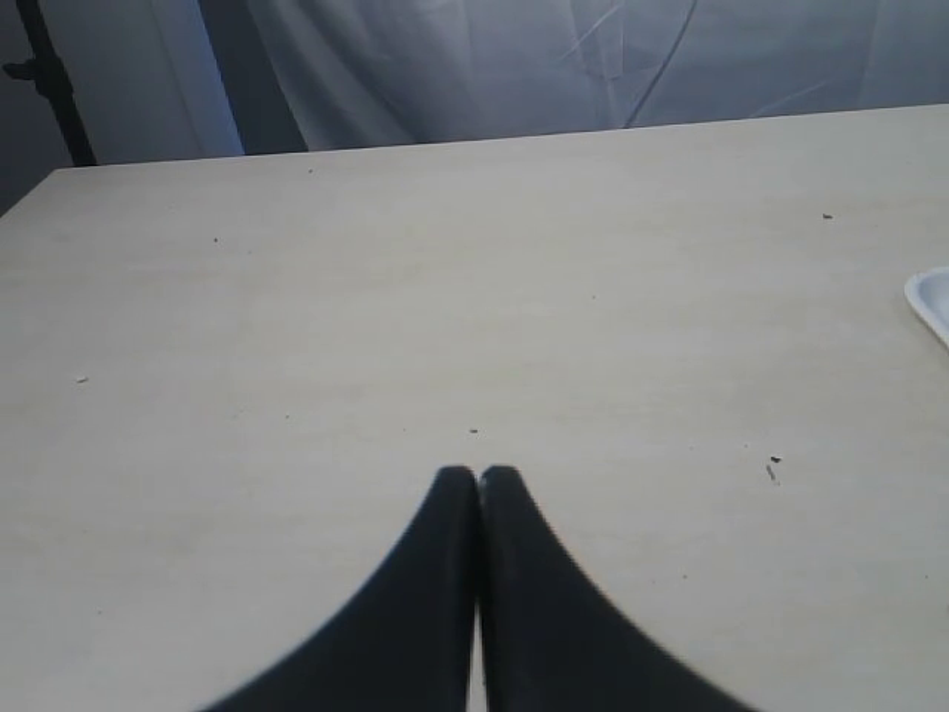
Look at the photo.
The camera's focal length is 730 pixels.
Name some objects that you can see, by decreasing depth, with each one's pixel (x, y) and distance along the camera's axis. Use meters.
1. black metal stand: [46, 70]; 0.674 m
2. white plastic tray: [927, 292]; 0.408 m

